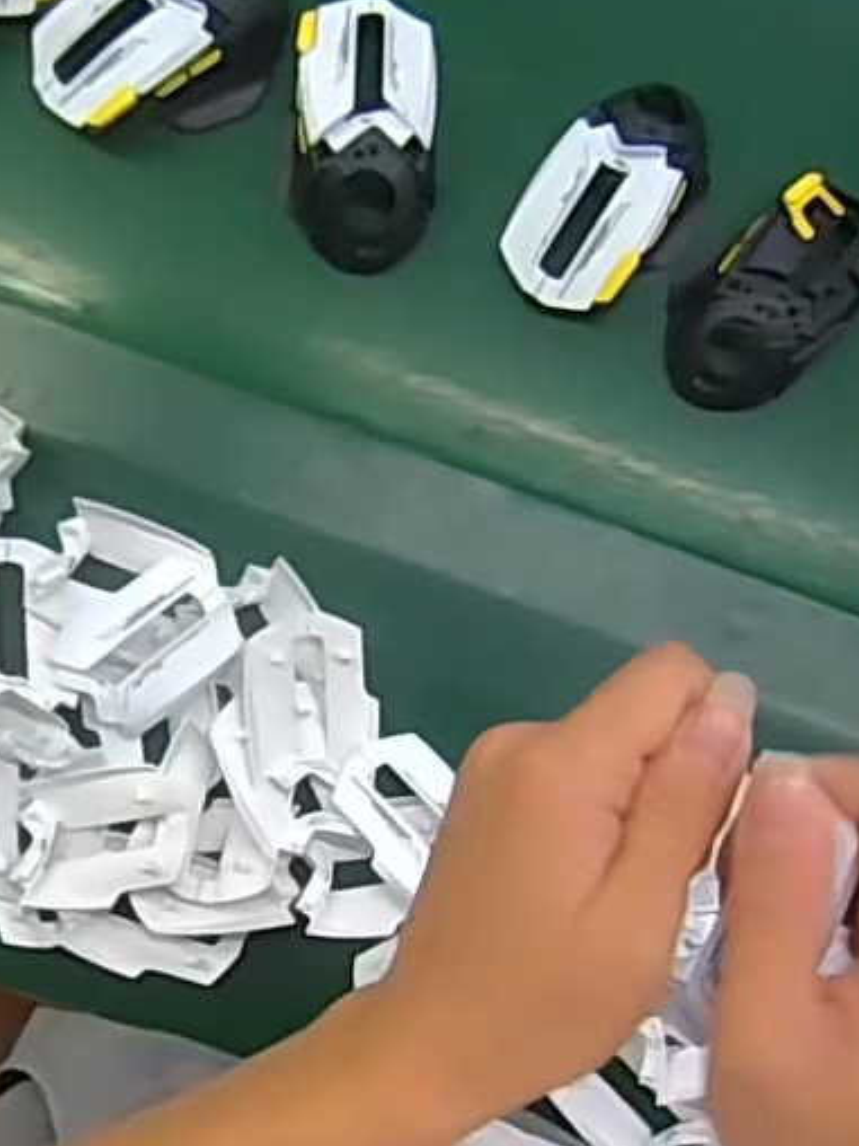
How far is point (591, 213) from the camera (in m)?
0.574
